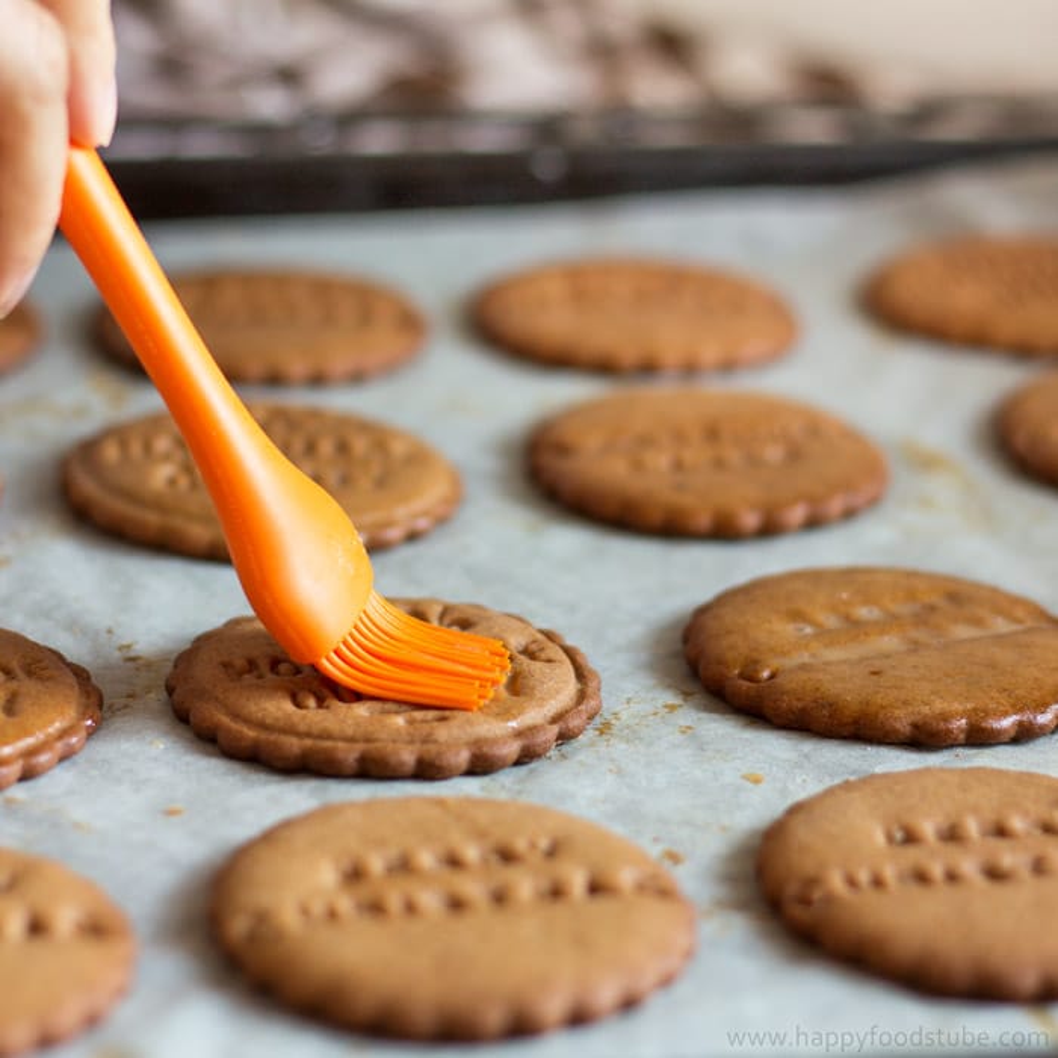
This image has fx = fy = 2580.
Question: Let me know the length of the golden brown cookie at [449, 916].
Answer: approx. 7.0 cm

